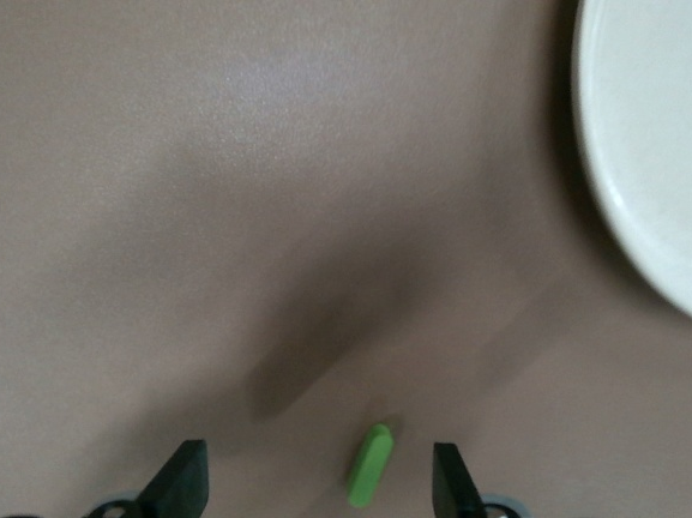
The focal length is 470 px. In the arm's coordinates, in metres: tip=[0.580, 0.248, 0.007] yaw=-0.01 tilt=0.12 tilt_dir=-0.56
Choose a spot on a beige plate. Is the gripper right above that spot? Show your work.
Beige plate: at (675, 180)
Where the gripper would land: (321, 438)
Offset right in the image ≈ 0.133 m
Offset up in the image ≈ 0.095 m
Image right, in the arm's axes = (cos(yaw), sin(yaw)) = (cos(-0.01), sin(-0.01)) = (1.000, -0.010)
Image up, in the arm's axes = (-sin(yaw), cos(yaw)) = (0.010, 1.000)
Move = offset right * image right + offset up * image up = 0.133 * (1.000, -0.010) + 0.095 * (0.010, 1.000) = (0.134, 0.094) m
New position = tip + move = (0.580, 0.248) + (0.134, 0.094) = (0.714, 0.342) m
Distance to move = sqrt(0.134^2 + 0.094^2) = 0.164 m
Lined up (within 0.02 m)? 0.164 >= 0.02, so no
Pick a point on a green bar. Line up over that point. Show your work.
Green bar: at (371, 464)
Where the gripper would land: (321, 438)
Offset right in the image ≈ 0.018 m
Offset up in the image ≈ -0.009 m
Image right, in the arm's axes = (cos(yaw), sin(yaw)) = (cos(-0.01), sin(-0.01)) = (1.000, -0.010)
Image up, in the arm's axes = (-sin(yaw), cos(yaw)) = (0.010, 1.000)
Move = offset right * image right + offset up * image up = 0.018 * (1.000, -0.010) + (-0.009) * (0.010, 1.000) = (0.018, -0.009) m
New position = tip + move = (0.580, 0.248) + (0.018, -0.009) = (0.598, 0.239) m
Distance to move = sqrt(0.018^2 + (-0.009)^2) = 0.02012 m
Lined up before the move (within 0.02 m)? 0.02012 >= 0.02, so no
